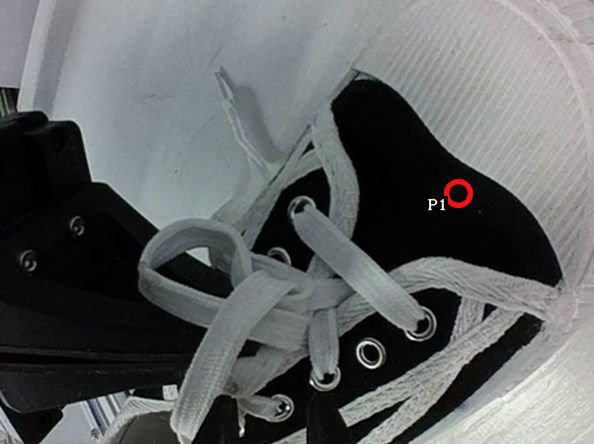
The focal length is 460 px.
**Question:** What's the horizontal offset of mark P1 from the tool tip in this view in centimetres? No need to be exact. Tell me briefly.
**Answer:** It's 4 centimetres right.

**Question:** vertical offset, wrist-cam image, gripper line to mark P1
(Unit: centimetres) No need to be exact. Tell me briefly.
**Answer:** Mark P1 is 4 centimetres up.

